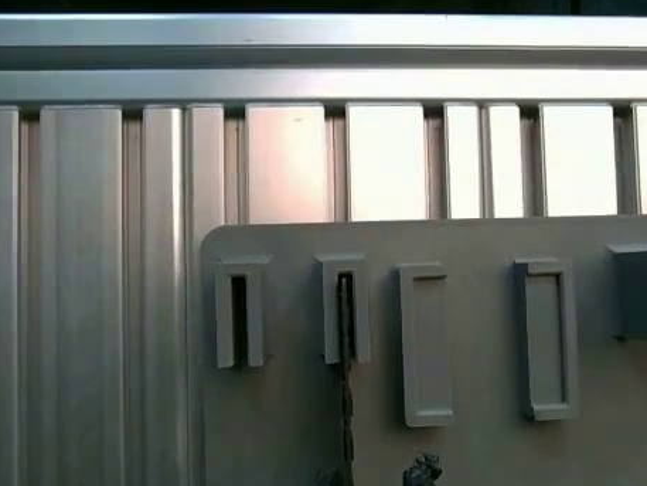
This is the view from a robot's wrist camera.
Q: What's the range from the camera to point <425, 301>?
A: It's about 20.6 cm away.
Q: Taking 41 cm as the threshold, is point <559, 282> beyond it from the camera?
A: no
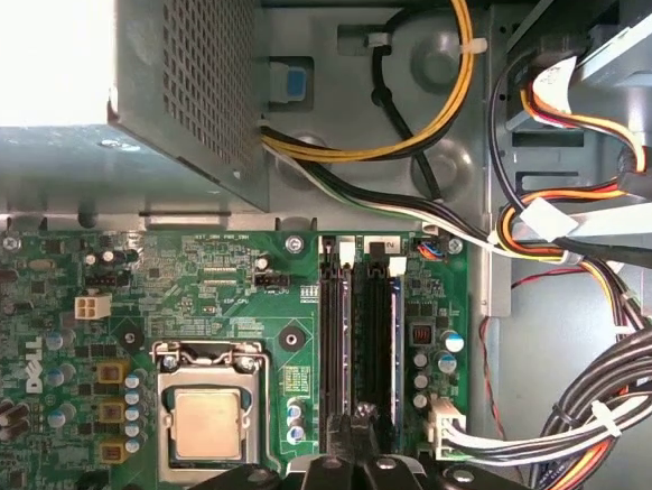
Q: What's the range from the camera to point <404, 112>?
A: It's about 21.3 cm away.
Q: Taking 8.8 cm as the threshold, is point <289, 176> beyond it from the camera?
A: yes
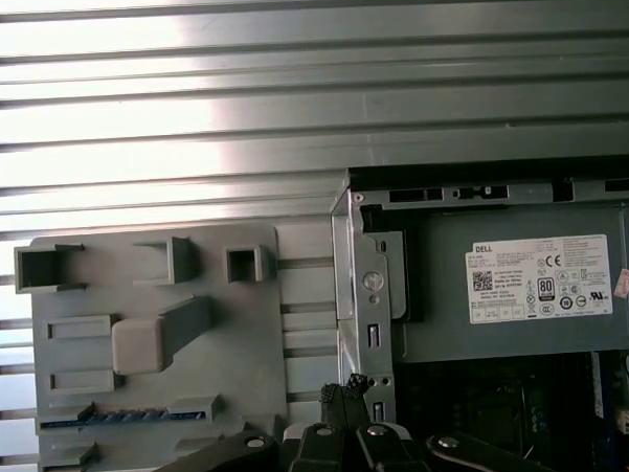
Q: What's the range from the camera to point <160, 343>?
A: It's about 22.7 cm away.
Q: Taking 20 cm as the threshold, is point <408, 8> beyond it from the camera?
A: yes
